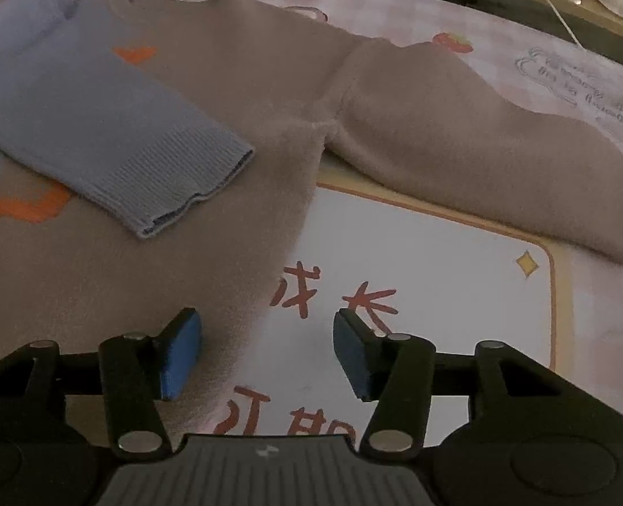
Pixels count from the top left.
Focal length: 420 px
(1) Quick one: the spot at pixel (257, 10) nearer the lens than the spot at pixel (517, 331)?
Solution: nope
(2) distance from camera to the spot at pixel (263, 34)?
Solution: approx. 0.303 m
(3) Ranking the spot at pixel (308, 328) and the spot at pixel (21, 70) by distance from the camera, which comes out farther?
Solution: the spot at pixel (21, 70)
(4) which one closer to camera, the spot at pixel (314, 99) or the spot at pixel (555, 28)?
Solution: the spot at pixel (314, 99)
